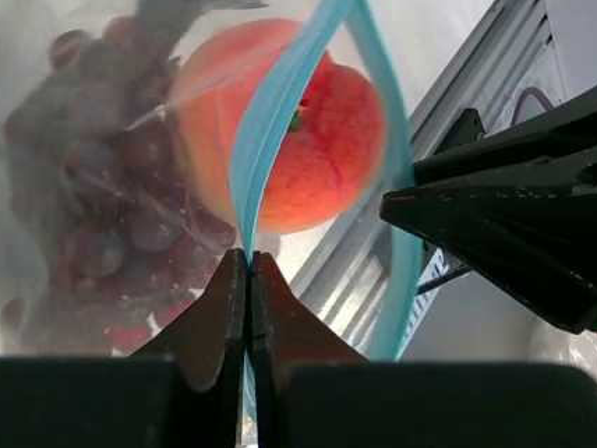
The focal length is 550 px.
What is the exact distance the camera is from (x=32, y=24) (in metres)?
0.259

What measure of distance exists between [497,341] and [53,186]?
0.578 m

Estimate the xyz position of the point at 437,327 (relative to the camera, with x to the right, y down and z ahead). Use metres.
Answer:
(0.143, 0.106, 0.581)

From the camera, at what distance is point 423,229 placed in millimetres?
209

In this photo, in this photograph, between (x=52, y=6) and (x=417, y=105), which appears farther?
(x=417, y=105)

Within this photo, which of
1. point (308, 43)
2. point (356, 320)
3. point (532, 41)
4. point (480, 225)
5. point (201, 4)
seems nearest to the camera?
point (308, 43)

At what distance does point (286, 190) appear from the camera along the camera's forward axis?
0.588ft

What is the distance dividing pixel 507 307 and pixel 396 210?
0.546 m

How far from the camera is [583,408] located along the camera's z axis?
0.110 ft

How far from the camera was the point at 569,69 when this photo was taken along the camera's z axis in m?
0.712

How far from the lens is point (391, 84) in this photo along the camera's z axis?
0.197 m

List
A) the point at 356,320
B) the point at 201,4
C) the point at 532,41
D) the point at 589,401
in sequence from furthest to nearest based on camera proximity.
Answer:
the point at 532,41
the point at 356,320
the point at 201,4
the point at 589,401

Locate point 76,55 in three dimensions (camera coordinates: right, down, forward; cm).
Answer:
(-11.9, -9.0, 27.7)

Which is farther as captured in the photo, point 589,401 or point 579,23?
point 579,23

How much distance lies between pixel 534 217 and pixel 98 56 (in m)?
0.230

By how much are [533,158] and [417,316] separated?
1.243 feet

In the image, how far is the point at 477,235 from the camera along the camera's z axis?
19.9cm

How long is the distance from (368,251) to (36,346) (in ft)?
0.949

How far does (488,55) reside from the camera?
58.7cm

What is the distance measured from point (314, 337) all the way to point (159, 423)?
0.187ft

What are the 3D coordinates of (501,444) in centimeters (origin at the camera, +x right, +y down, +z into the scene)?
(1.1, 1.2, 3.2)

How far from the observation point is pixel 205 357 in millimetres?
77

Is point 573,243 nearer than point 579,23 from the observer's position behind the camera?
Yes
